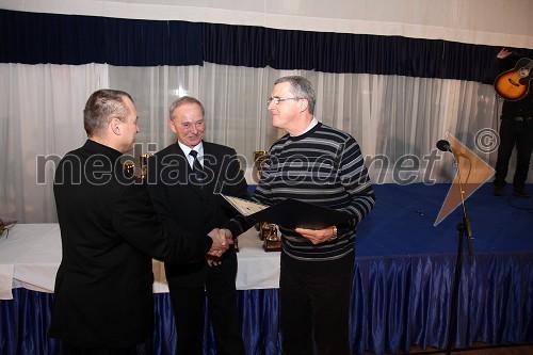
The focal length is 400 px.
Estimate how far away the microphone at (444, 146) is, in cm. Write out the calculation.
Edges: (435, 145), (450, 145)
True size parallel to the image plane ≈ 9.6 cm
Apparent size = 450 − 435 = 15 px
Distance = focal length × true size ÷ apparent size = 400 × 9.6 ÷ 15 = 256.0 cm
